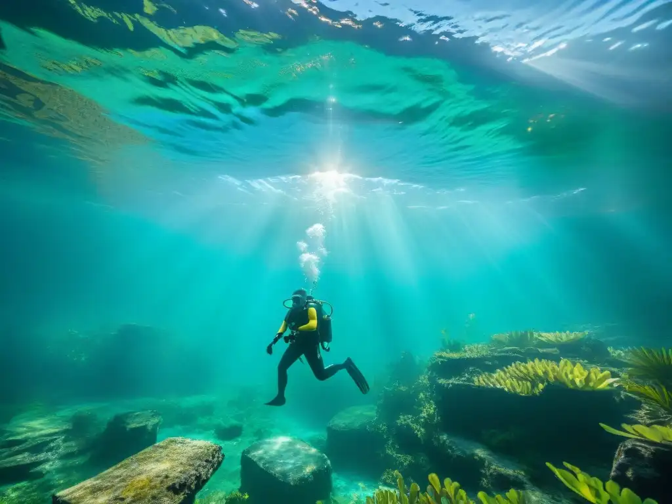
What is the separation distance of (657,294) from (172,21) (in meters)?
36.7

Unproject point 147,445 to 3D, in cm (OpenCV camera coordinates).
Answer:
(-679, 698, 1038)

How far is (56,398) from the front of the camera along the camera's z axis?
18.8m

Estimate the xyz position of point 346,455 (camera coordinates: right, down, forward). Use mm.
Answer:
(406, 8131, 11469)

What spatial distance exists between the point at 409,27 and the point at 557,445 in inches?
392

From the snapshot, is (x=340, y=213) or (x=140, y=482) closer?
(x=140, y=482)

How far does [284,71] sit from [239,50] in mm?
1453

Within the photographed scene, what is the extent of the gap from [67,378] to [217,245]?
114 feet

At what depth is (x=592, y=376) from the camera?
518cm

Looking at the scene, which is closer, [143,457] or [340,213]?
[143,457]

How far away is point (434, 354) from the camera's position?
12.6 meters

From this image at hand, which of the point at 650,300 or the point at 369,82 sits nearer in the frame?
the point at 369,82

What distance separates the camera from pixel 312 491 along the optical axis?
7.68m

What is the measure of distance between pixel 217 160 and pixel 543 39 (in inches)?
632

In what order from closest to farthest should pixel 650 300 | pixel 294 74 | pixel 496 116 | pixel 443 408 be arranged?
pixel 443 408
pixel 294 74
pixel 496 116
pixel 650 300

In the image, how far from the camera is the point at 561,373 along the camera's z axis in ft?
18.1

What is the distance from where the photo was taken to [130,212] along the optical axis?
3547 centimetres

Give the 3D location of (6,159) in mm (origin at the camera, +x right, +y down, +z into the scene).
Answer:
(-21998, -6194, 19172)

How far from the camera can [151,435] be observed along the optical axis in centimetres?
1062

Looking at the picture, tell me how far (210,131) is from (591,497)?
16.1 meters

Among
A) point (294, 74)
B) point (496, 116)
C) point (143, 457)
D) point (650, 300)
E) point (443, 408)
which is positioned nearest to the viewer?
point (143, 457)

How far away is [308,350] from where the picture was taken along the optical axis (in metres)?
7.09

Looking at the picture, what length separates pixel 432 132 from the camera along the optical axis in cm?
1297
